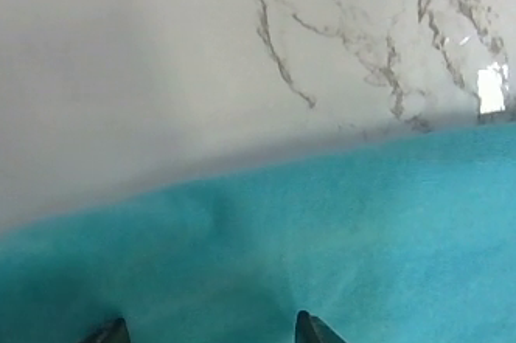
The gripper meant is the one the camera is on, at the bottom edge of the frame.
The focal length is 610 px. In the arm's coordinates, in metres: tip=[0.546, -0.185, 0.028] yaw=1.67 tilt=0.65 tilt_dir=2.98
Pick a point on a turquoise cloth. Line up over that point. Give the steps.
Turquoise cloth: pixel (513, 269)
Where the gripper would land: (203, 325)
Offset right in the picture: about 0.086 m
Offset up in the picture: about 0.009 m
Picture right, in the arm's axes = (cos(yaw), sin(yaw)) = (cos(1.67), sin(1.67)) = (-0.099, 0.995)
Picture up, in the arm's axes = (-sin(yaw), cos(yaw)) = (-0.995, -0.099)
Move = offset right * picture right + offset up * picture up = 0.086 * (-0.099, 0.995) + 0.009 * (-0.995, -0.099) = (-0.017, 0.085) m
Goal = tip + move = (0.546, -0.185) + (-0.017, 0.085) = (0.529, -0.100) m
Distance to move = sqrt((-0.017)^2 + 0.085^2) = 0.087 m
Already lined up (within 0.02 m)? 0.087 >= 0.02, so no
